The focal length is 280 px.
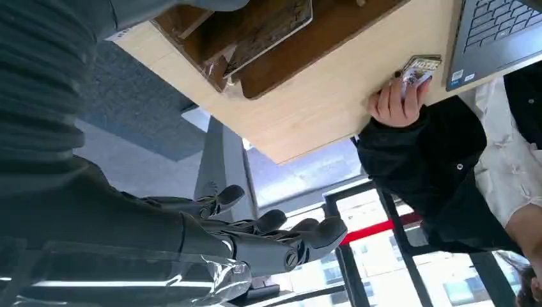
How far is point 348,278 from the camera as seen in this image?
326.7 centimetres

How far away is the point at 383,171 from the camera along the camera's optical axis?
2.302ft

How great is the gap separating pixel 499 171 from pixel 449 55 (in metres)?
0.496

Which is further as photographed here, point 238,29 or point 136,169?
point 136,169

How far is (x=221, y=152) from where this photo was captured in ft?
4.711

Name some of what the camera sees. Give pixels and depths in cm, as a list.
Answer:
- laptop (499, 32): 39.8 cm
- small card (418, 67): 44.6 cm

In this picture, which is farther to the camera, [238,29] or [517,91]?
[517,91]

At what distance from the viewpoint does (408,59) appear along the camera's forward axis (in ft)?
1.408

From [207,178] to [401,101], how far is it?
3.660 feet

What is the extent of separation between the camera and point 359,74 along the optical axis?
0.433 meters

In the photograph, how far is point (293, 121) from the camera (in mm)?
516

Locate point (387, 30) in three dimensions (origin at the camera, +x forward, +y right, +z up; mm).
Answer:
(358, 150, 163)

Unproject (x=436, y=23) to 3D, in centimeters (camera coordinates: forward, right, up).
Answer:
(36.7, 22.1, 17.7)

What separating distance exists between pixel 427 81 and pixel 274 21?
16.38 inches

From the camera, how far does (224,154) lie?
4.689 feet

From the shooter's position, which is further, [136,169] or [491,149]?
[136,169]

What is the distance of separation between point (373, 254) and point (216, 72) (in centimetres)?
362.5

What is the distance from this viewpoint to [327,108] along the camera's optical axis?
1.649 ft
